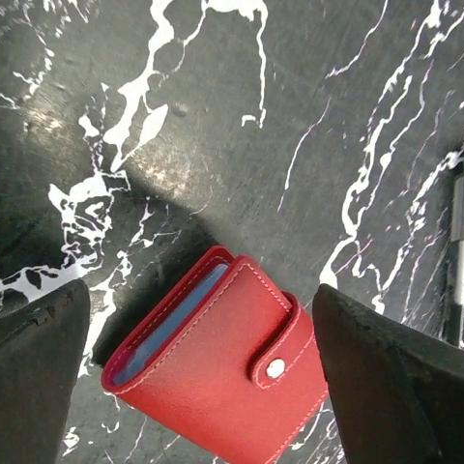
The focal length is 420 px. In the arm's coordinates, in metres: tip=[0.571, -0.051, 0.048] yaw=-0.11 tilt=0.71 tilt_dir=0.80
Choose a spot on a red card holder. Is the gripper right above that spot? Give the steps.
Red card holder: pixel (229, 384)
Where the gripper would land: (170, 260)
Gap right in the picture: about 0.017 m
Gap up in the picture: about -0.053 m
Picture right, in the arm's axes = (cos(yaw), sin(yaw)) = (cos(-0.11), sin(-0.11)) = (0.994, -0.110)
Picture up, in the arm's axes = (-sin(yaw), cos(yaw)) = (0.110, 0.994)
Move = gap right * picture right + gap up * picture up = 0.017 * (0.994, -0.110) + (-0.053) * (0.110, 0.994) = (0.011, -0.055) m
Target = tip + move = (0.571, -0.051) + (0.011, -0.055) = (0.582, -0.106) m
Length of the move = sqrt(0.011^2 + (-0.055)^2) = 0.056 m
Lined up (within 0.02 m)? 0.056 >= 0.02, so no
